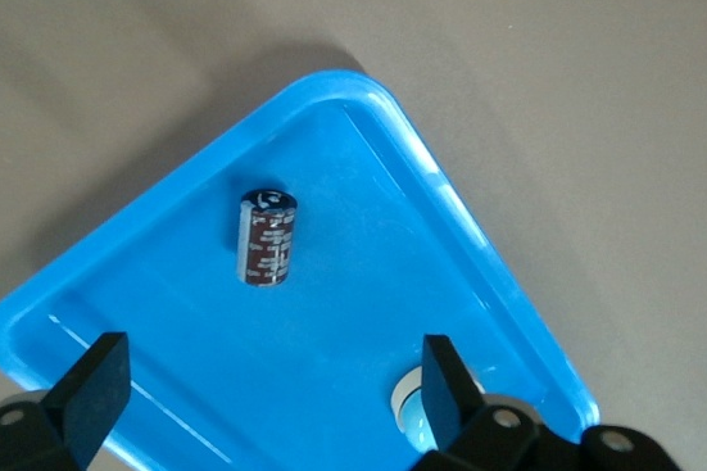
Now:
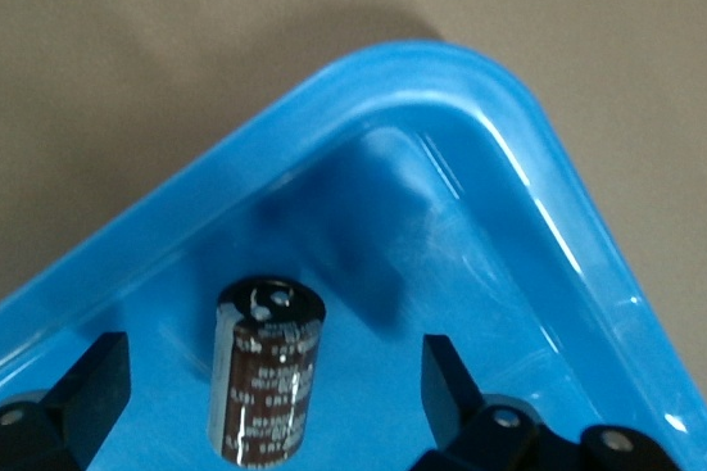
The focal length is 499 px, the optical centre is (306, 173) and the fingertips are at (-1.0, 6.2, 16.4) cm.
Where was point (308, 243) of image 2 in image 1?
[287, 171]
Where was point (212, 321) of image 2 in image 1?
[237, 211]
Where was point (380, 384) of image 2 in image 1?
[329, 250]
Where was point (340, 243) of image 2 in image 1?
[305, 170]
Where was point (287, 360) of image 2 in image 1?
[278, 227]
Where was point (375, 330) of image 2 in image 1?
[325, 219]
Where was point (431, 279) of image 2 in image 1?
[356, 189]
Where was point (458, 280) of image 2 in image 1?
[371, 190]
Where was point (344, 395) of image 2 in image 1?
[309, 257]
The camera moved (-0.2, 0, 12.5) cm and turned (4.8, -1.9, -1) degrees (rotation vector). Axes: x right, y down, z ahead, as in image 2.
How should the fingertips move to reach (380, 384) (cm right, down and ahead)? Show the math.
Same point in image 1: (329, 250)
Lens distortion: small
With the camera's turn undone = (329, 250) rotated by (-4.8, 1.9, 1) degrees = (344, 294)
Shift in y = 294 - 384 = -90 px
Pixels from centre = 294 - 173 = 121 px
Depth = (focal length · move down - pixels from centre · move ahead) / shift = (499 · 0 - 121 · 12.5) / (-90) = (0 - 1512.5) / (-90) = -1512.5 / (-90) = 16.8 cm
Right of the camera = (x - centre x) · depth / focal length = (380 - 306) · 16.8 / 499 = 2.5 cm
Down from the camera = (y - centre y) · depth / focal length = (384 - 173) · 16.8 / 499 = 7.1 cm
Offset = (right, down, depth) - fingertips = (2.5, 7.1, 16.8) - (-1.0, 6.2, 16.4) = (3.5, 0.9, 0.4) cm
Would the fingertips close on that exact spot? maybe
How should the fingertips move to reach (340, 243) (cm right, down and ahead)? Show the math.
Same point in image 1: (305, 170)
Lens distortion: small
With the camera's turn undone = (305, 170) rotated by (-4.8, 1.9, 1) degrees = (321, 212)
Shift in y = 212 - 243 = -31 px
Pixels from centre = 212 - 173 = 39 px
Depth = (focal length · move down - pixels from centre · move ahead) / shift = (499 · 0 - 39 · 12.5) / (-31) = (0 - 487.5) / (-31) = -487.5 / (-31) = 15.7 cm
Right of the camera = (x - centre x) · depth / focal length = (340 - 306) · 15.7 / 499 = 1.1 cm
Down from the camera = (y - centre y) · depth / focal length = (243 - 173) · 15.7 / 499 = 2.2 cm
Offset = (right, down, depth) - fingertips = (1.1, 2.2, 15.7) - (-1.0, 6.2, 16.4) = (2.1, -4.0, -0.7) cm
Would the fingertips close on that exact spot? no
